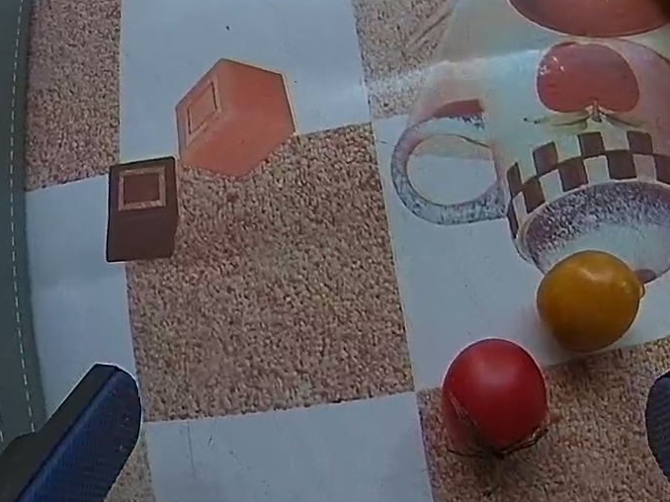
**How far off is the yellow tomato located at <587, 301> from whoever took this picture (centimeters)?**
11.7 centimeters.

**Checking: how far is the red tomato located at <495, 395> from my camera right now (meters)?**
0.112 meters.

